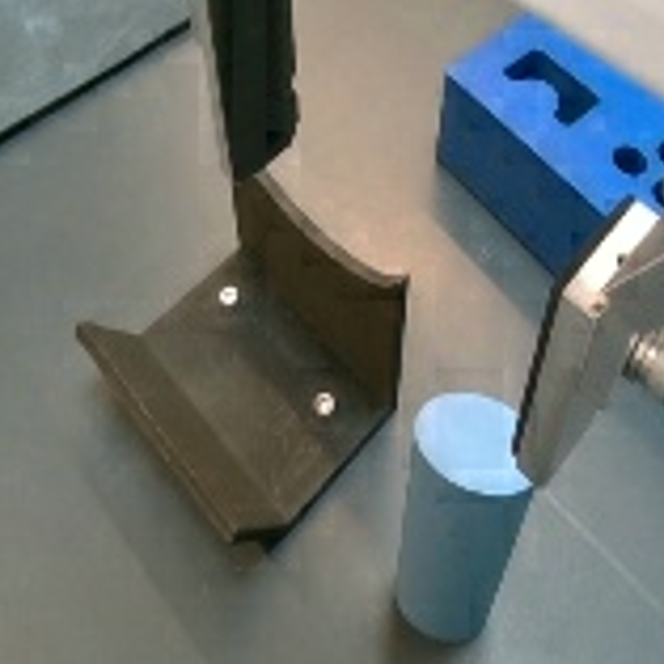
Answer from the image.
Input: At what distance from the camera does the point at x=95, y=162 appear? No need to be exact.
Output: Approximately 17 inches.
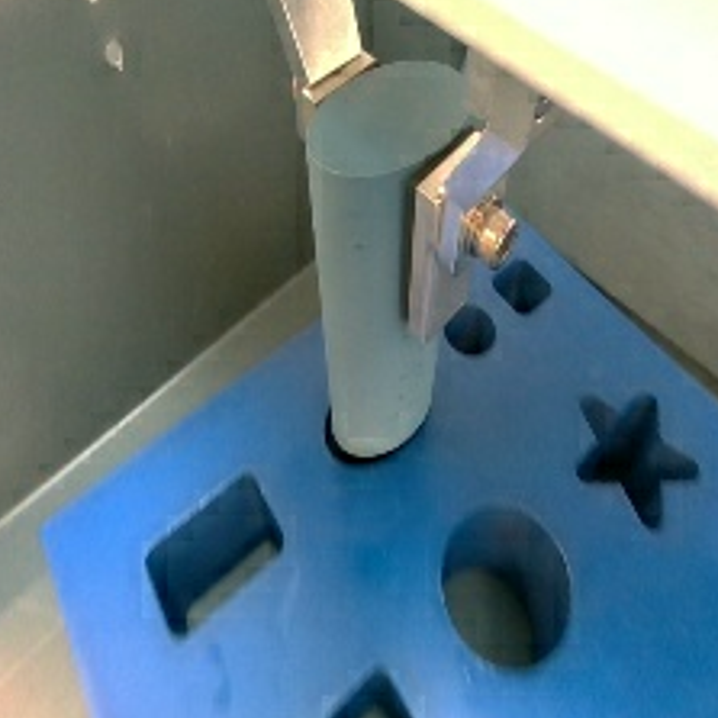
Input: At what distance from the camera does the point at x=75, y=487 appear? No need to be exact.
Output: Approximately 9 inches.
